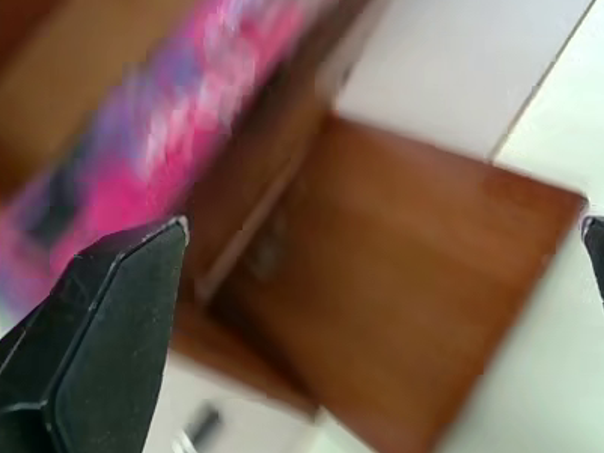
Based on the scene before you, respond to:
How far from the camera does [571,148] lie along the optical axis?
0.318m

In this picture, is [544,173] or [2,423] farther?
[544,173]

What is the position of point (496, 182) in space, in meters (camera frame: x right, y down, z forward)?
(0.108, -0.024, 0.325)

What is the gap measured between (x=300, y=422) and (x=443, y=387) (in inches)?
3.38

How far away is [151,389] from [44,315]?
2.5 centimetres

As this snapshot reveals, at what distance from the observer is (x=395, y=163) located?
370 millimetres

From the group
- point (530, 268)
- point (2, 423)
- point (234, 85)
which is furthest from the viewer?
point (530, 268)

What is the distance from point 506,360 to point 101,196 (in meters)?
0.206

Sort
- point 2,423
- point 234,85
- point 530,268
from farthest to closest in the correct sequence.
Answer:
point 530,268 > point 234,85 > point 2,423

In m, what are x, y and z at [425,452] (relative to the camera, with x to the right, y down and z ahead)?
(0.059, 0.108, 0.282)

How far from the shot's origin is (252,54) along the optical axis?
0.157 meters

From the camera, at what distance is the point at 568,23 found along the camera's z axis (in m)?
0.360

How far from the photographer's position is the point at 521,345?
0.917ft

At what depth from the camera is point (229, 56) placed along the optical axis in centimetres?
15.6

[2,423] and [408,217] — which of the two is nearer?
[2,423]

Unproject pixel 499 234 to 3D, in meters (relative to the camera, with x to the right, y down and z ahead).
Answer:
(0.104, 0.004, 0.309)

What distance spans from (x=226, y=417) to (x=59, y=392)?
0.304m

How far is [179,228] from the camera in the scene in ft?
0.343

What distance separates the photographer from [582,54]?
13.54 inches

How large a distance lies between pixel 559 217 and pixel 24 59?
275 millimetres

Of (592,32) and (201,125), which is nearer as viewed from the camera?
(201,125)

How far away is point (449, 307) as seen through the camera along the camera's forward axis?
0.303m

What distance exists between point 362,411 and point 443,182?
0.449ft
